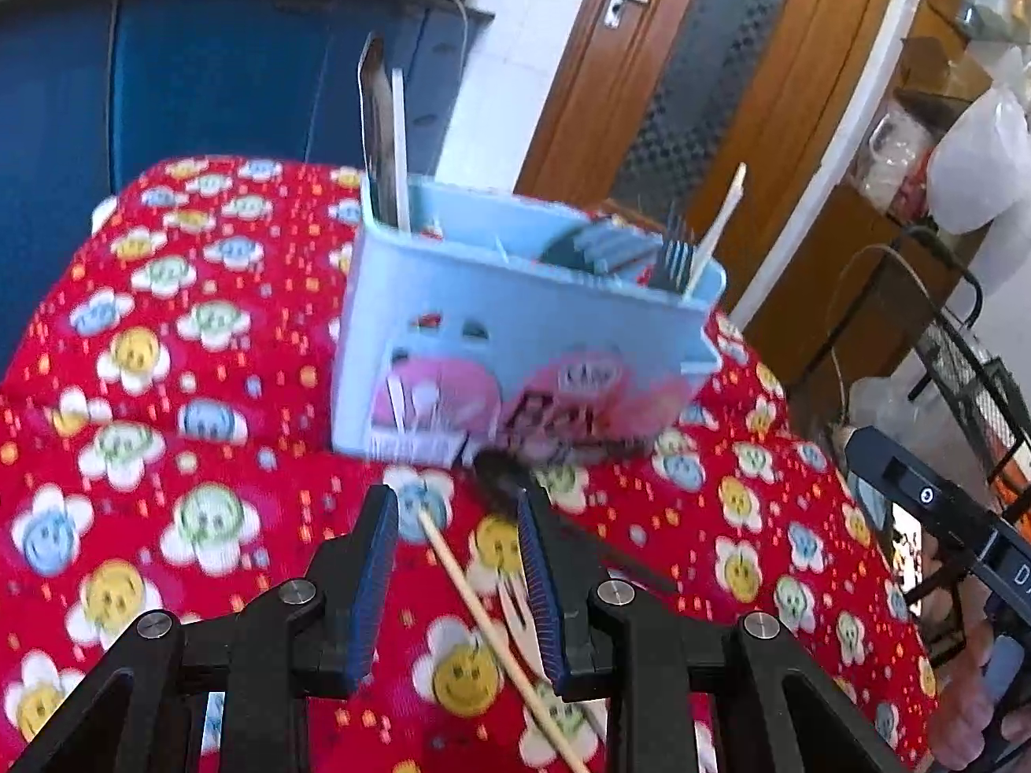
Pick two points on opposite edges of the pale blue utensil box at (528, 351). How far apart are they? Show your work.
Actual size ~ 11.6 cm
Edge pixels: (513, 449), (552, 203)
Size in the image = sqrt((552 - 513)**2 + (449 - 203)**2) = 249 px
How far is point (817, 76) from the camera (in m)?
0.953
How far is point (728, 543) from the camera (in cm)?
22.9
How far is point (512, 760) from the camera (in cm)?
13.3
